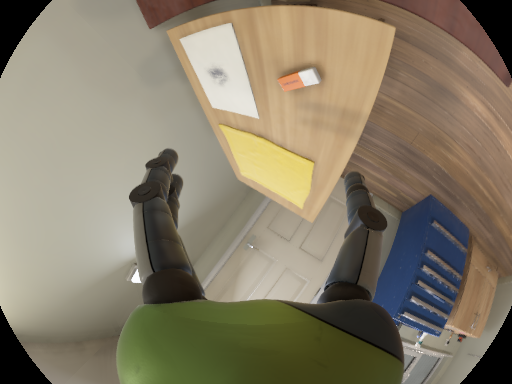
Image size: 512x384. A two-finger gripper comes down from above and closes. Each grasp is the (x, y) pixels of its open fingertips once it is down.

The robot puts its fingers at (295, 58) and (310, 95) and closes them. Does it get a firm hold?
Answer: Yes

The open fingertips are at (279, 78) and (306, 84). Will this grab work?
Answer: No

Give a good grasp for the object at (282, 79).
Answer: [[291, 64], [306, 91]]

